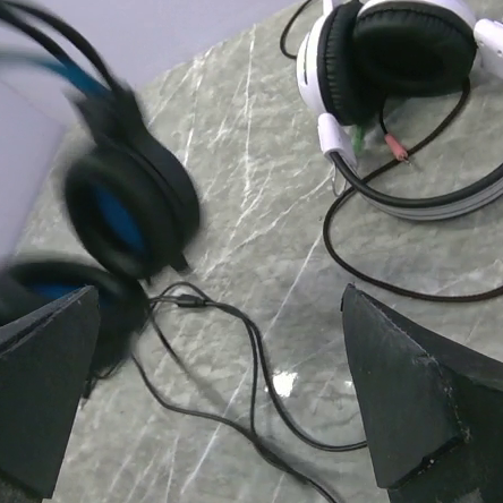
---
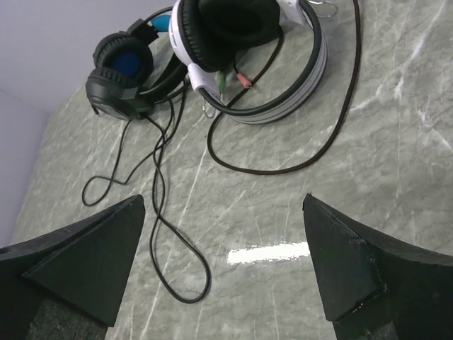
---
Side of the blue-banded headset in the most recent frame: left.
